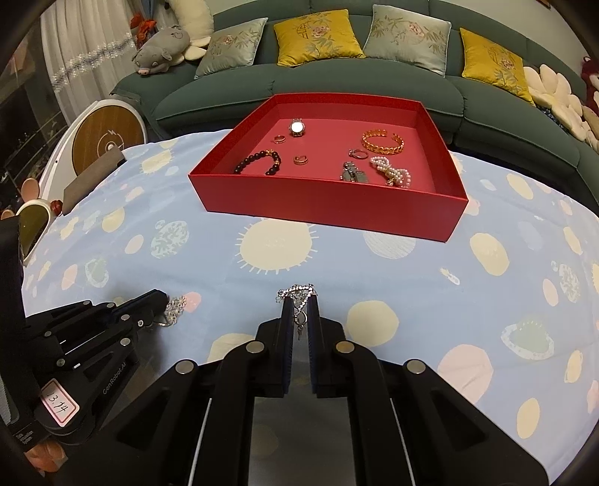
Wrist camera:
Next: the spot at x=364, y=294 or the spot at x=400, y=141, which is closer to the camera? the spot at x=364, y=294
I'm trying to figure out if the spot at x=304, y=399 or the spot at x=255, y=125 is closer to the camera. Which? the spot at x=304, y=399
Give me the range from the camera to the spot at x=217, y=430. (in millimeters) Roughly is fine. approximately 41mm
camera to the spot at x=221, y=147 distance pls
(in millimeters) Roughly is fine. approximately 231mm
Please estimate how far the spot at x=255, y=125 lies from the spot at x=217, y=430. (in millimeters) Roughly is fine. approximately 331mm
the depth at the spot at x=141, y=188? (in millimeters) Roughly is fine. approximately 295mm
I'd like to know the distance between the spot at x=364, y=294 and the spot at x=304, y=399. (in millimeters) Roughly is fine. approximately 83mm
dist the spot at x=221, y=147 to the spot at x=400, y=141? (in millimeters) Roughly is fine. approximately 231mm
